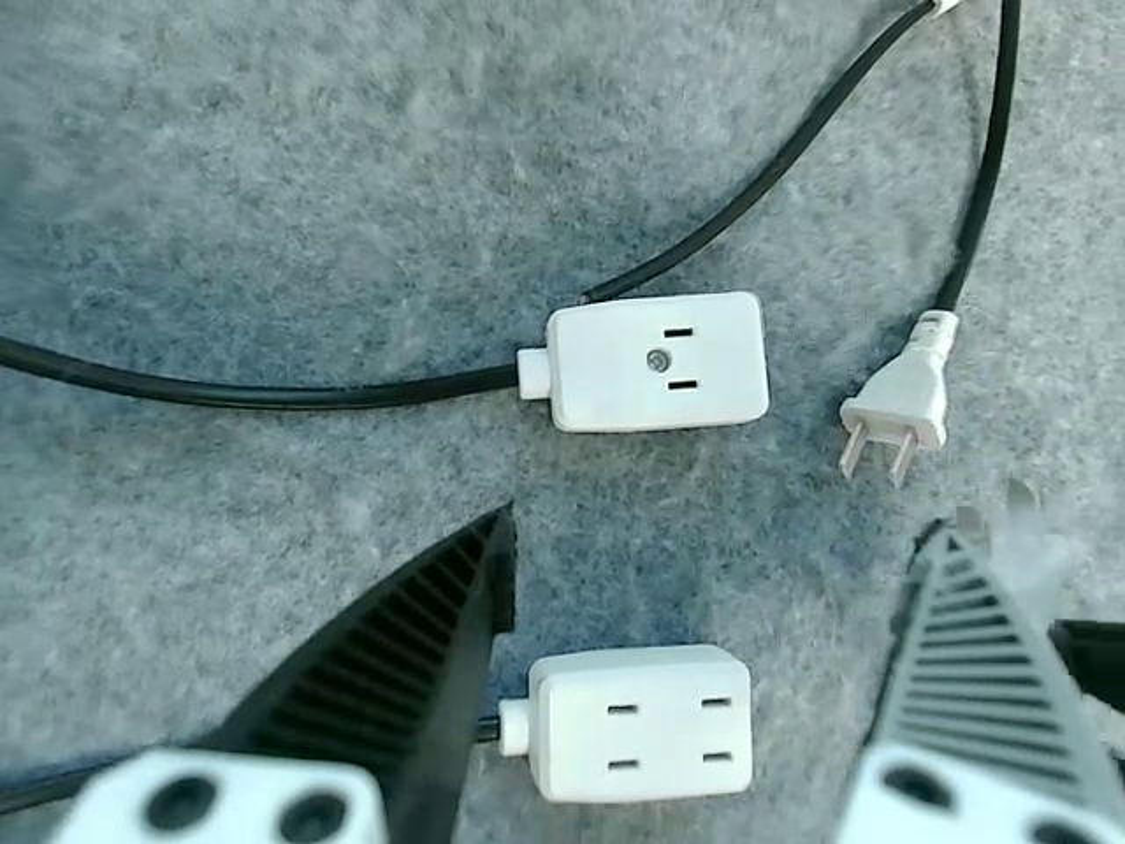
Operator: How far does the outlet socket located at column 640, row 721 extend at its longest?
Robot: 5.7 centimeters
Operator: Give me the depth of the outlet socket located at column 640, row 721.
Robot: 17.3 centimeters
